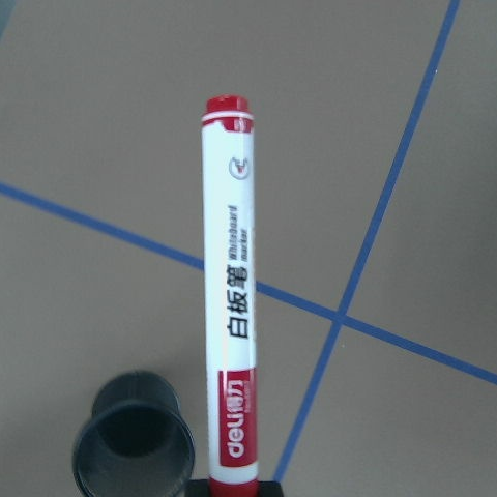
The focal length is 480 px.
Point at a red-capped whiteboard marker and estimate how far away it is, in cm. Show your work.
Position in the image: (229, 176)
Endpoints: (205, 296), (254, 295)
Size in the image = sqrt((254 - 205)^2 + (296 - 295)^2) = 49 px
Real size ≈ 1.5 cm
Distance = focal length * real size / size in the image = 480 * 1.5 / 49 = 14.7 cm
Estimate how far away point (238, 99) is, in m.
0.141
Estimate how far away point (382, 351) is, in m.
0.496
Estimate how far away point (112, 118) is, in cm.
46.1
